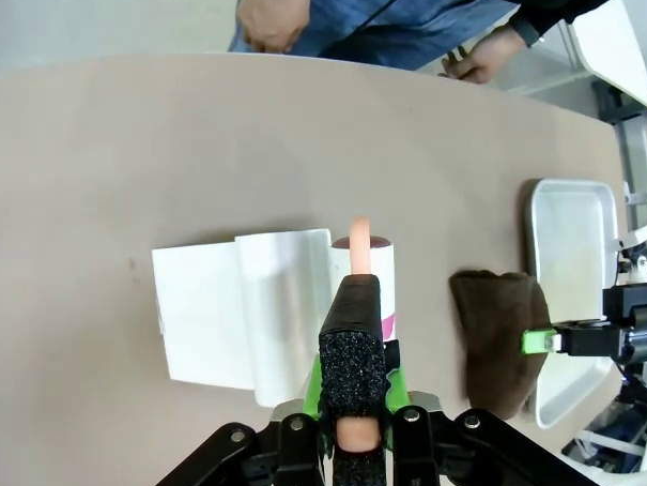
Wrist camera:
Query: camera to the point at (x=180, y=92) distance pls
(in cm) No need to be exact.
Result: Roughly 29 cm.
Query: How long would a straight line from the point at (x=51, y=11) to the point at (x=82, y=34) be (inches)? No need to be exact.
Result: I get 6 in.
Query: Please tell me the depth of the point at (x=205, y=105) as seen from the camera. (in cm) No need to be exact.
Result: Close to 30 cm.
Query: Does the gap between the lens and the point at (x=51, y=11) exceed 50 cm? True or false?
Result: true
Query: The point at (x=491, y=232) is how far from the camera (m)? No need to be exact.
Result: 0.44 m, roughly.
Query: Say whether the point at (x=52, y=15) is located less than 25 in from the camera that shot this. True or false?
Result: false
